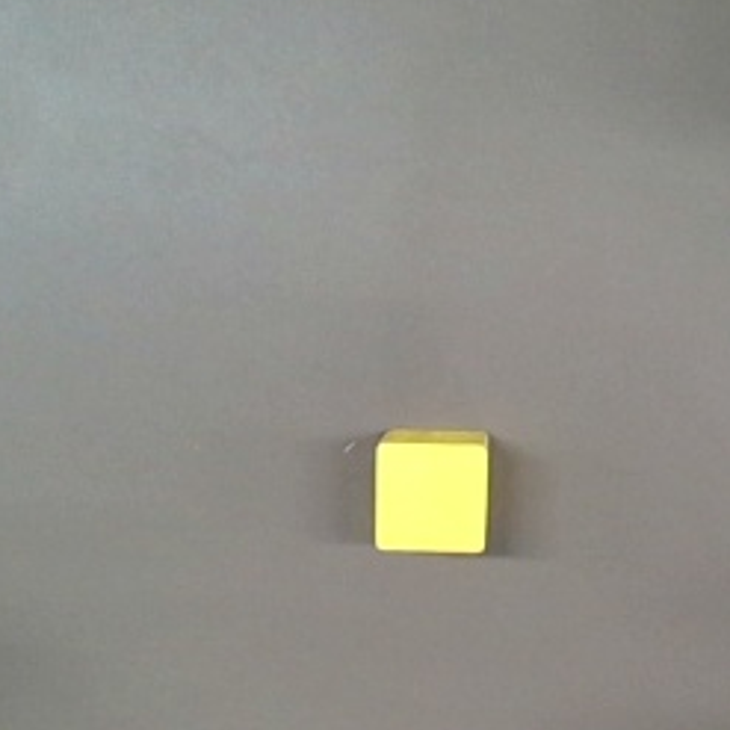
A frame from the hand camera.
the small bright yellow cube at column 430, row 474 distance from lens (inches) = 20.1
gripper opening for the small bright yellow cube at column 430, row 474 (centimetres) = 4.9
